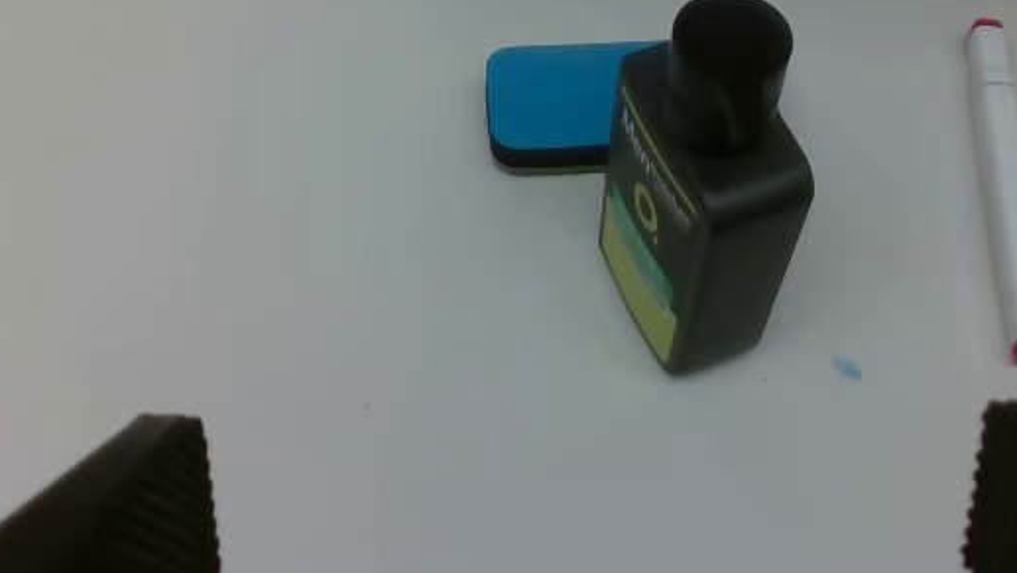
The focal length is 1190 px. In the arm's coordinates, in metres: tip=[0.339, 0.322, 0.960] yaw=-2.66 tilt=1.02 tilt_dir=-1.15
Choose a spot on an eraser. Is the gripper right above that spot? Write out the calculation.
Eraser: at (557, 103)
Going straight down, the gripper lands: below the image
Error right in the image ~ 0.021 m
Error up in the image ~ 0.225 m
Image right, in the arm's axes = (cos(yaw), sin(yaw)) = (cos(-2.66), sin(-2.66)) = (-0.886, -0.463)
Image up, in the arm's axes = (-sin(yaw), cos(yaw)) = (0.463, -0.886)
Move = error right * image right + error up * image up = 0.021 * (-0.886, -0.463) + 0.225 * (0.463, -0.886) = (0.086, -0.209) m
Goal = tip + move = (0.339, 0.322) + (0.086, -0.209) = (0.425, 0.113) m
Distance to move = sqrt(0.086**2 + (-0.209)**2) = 0.226 m
Lined up (within 0.02 m)? 0.226 >= 0.02, so no
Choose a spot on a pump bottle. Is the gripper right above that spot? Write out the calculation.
Pump bottle: at (705, 197)
Going straight down, the gripper lands: below the image
Error right in the image ~ 0.052 m
Error up in the image ~ 0.130 m
Image right, in the arm's axes = (cos(yaw), sin(yaw)) = (cos(-2.66), sin(-2.66)) = (-0.886, -0.463)
Image up, in the arm's axes = (-sin(yaw), cos(yaw)) = (0.463, -0.886)
Move = error right * image right + error up * image up = 0.052 * (-0.886, -0.463) + 0.130 * (0.463, -0.886) = (0.014, -0.139) m
Goal = tip + move = (0.339, 0.322) + (0.014, -0.139) = (0.353, 0.183) m
Distance to move = sqrt(0.014**2 + (-0.139)**2) = 0.140 m
Lined up (within 0.02 m)? 0.140 >= 0.02, so no
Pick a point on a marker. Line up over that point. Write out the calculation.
Marker: at (1010, 193)
Going straight down, the gripper lands: below the image
Error right in the image ~ 0.184 m
Error up in the image ~ 0.190 m
Image right, in the arm's axes = (cos(yaw), sin(yaw)) = (cos(-2.66), sin(-2.66)) = (-0.886, -0.463)
Image up, in the arm's axes = (-sin(yaw), cos(yaw)) = (0.463, -0.886)
Move = error right * image right + error up * image up = 0.184 * (-0.886, -0.463) + 0.190 * (0.463, -0.886) = (-0.075, -0.254) m
Goal = tip + move = (0.339, 0.322) + (-0.075, -0.254) = (0.264, 0.068) m
Distance to move = sqrt((-0.075)**2 + (-0.254)**2) = 0.265 m
Lined up already (within 0.02 m)? 0.265 >= 0.02, so no
